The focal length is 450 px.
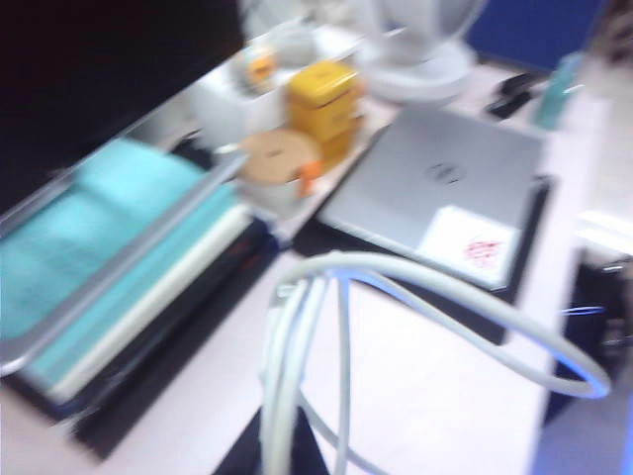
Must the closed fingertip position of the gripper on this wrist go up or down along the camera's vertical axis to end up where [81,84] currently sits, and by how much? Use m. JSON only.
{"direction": "up", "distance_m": 0.159}

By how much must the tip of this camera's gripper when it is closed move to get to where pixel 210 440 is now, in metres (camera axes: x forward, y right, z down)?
(0.310, -0.094, 0.143)

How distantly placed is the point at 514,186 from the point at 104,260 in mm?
511

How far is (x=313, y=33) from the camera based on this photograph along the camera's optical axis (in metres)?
0.623

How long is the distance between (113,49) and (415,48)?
52.0cm

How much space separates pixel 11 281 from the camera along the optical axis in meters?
0.397

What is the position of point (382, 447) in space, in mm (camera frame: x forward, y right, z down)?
(403, 51, 187)

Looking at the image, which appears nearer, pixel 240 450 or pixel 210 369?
pixel 240 450

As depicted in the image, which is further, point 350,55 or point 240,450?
point 350,55

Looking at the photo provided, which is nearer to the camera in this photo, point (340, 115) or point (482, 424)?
point (482, 424)

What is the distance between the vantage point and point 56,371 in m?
0.358

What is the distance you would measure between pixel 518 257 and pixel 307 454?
1.706 ft

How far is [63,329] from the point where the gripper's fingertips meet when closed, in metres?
0.338

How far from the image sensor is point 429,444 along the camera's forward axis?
0.405 metres

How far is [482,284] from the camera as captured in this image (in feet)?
1.656

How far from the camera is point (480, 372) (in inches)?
17.82

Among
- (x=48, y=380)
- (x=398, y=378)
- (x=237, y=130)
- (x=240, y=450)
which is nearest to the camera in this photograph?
(x=240, y=450)

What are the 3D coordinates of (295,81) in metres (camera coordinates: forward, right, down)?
(0.573, -0.038, -0.200)

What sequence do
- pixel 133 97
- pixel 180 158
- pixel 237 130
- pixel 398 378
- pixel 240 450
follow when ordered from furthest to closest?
pixel 180 158, pixel 237 130, pixel 398 378, pixel 133 97, pixel 240 450

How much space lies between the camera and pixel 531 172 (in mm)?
635

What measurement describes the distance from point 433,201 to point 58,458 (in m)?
0.488

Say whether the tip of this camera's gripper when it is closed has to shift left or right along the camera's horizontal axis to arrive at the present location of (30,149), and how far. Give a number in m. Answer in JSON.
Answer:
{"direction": "left", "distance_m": 0.210}

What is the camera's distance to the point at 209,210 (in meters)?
0.471

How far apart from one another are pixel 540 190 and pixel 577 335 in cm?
49.8

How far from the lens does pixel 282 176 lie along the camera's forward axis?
530 millimetres

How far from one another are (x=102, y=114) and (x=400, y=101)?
511 millimetres

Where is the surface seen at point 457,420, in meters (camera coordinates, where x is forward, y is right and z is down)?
(0.420, 0.123, 0.169)
